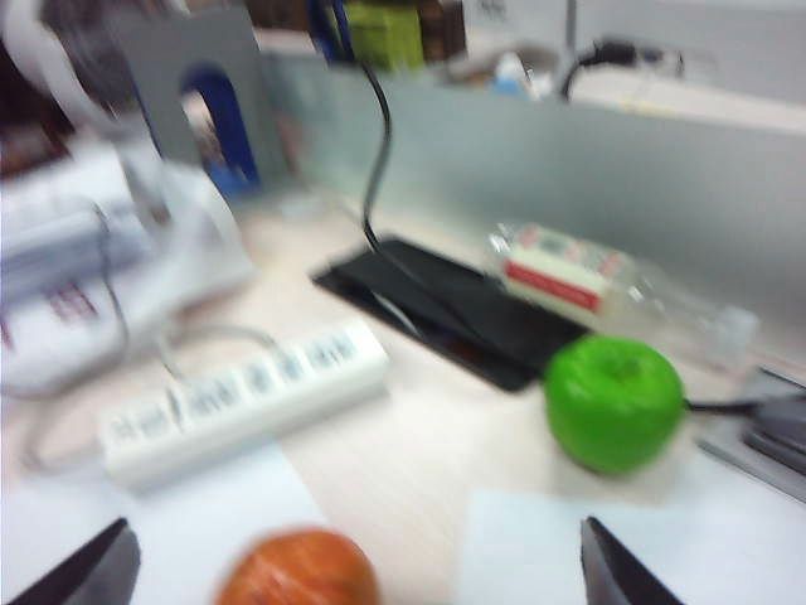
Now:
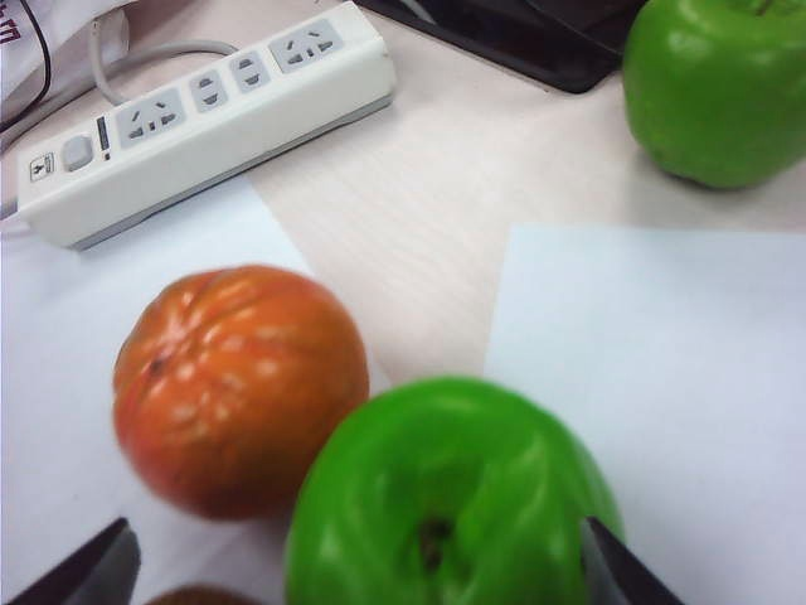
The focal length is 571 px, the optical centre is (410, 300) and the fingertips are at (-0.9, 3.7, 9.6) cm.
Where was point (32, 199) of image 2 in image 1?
[117, 455]
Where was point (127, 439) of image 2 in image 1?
out of view
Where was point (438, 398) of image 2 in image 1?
out of view
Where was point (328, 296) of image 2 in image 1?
[360, 550]
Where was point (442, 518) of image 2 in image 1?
out of view
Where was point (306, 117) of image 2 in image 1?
[328, 401]
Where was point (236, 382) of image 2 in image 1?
out of view
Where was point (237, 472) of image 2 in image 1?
out of view
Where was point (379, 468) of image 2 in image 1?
out of view
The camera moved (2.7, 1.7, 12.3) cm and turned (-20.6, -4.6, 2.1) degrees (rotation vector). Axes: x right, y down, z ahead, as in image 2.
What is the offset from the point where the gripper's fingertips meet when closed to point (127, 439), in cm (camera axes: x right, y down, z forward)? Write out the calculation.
Match in image 1: out of view, so can't triangulate
Depth by eye ≈ 15.8 cm
Right of the camera = (x − centre x) × depth / focal length = (127 − 410) × 15.8 / 571 = -7.8 cm
Down from the camera = (y − centre y) × depth / focal length = (439 − 300) × 15.8 / 571 = 3.8 cm
Offset = (right, down, depth) − fingertips = (-7.8, 3.8, 15.8) − (-0.9, 3.7, 9.6) = (-6.9, 0.1, 6.2) cm
Would closing now pinch that exact spot? no
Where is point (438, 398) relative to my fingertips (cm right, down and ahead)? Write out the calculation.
Match in image 1: out of view, so can't triangulate
Depth by eye ≈ 13.9 cm
Right of the camera = (x − centre x) × depth / focal length = (438 − 410) × 13.9 / 571 = 0.7 cm
Down from the camera = (y − centre y) × depth / focal length = (398 − 300) × 13.9 / 571 = 2.4 cm
Offset = (right, down, depth) − fingertips = (0.7, 2.4, 13.9) − (-0.9, 3.7, 9.6) = (1.6, -1.3, 4.3) cm
Would closing now pinch that exact spot? no
